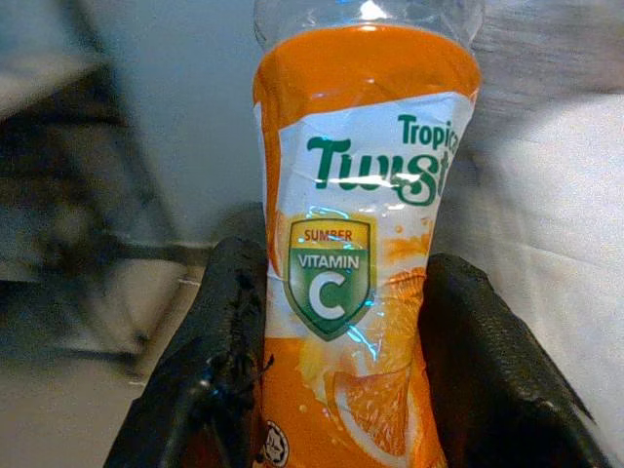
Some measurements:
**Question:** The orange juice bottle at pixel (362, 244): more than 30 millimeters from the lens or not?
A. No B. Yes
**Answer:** B

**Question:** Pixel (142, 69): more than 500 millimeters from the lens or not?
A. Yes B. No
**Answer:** A

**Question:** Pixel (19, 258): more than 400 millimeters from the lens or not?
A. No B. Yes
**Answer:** B

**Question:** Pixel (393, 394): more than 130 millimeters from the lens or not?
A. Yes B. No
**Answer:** B

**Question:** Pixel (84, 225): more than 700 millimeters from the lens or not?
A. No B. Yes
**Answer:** B

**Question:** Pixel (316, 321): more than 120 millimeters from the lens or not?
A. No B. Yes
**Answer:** A

